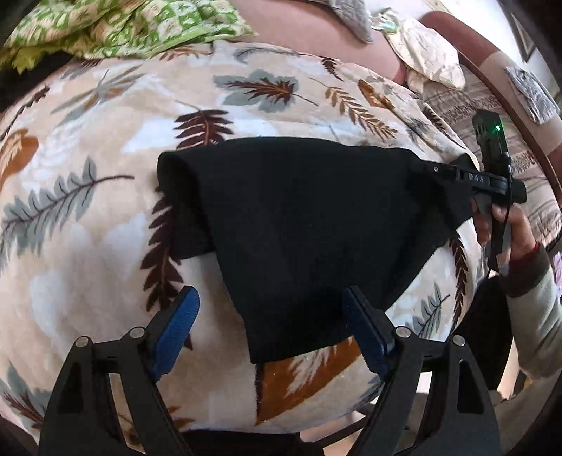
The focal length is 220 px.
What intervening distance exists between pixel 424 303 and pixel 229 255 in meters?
0.219

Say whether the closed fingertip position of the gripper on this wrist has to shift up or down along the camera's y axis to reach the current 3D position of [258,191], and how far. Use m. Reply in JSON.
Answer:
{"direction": "up", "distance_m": 0.060}

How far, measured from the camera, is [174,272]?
0.133m

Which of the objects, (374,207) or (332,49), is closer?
(374,207)

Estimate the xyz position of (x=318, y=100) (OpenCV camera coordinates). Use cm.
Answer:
(8.0, -21.1, 30.2)

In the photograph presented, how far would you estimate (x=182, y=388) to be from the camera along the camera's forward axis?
0.344ft

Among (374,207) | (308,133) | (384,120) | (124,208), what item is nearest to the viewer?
(124,208)

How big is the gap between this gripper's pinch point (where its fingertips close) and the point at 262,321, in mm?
23

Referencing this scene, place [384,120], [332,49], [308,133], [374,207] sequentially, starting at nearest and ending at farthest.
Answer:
[374,207] < [308,133] < [384,120] < [332,49]

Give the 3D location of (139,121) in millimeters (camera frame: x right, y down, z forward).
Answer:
(-122, -101, 158)

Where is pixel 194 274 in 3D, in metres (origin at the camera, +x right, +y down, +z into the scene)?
(-0.051, 0.030, 0.137)

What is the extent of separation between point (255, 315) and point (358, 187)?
13.0 cm

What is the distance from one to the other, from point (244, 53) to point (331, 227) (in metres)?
0.390

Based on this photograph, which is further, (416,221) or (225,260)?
(416,221)

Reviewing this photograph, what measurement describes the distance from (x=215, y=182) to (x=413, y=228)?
18.3cm

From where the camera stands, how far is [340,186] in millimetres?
164

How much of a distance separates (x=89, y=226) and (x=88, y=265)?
1.19 inches

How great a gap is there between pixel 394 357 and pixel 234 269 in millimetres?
98

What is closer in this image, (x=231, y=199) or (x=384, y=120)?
(x=231, y=199)

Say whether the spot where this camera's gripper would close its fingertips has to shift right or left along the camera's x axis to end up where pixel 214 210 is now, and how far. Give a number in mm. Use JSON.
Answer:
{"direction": "left", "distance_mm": 34}

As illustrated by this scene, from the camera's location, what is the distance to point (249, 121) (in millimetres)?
222

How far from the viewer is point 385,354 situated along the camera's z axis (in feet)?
0.210

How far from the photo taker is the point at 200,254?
0.144 metres

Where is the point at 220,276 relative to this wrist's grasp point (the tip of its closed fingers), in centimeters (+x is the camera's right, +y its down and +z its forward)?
(-3.4, -0.3, 1.2)

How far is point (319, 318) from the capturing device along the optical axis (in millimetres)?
131

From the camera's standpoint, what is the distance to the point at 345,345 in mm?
147

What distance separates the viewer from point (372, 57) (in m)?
0.482
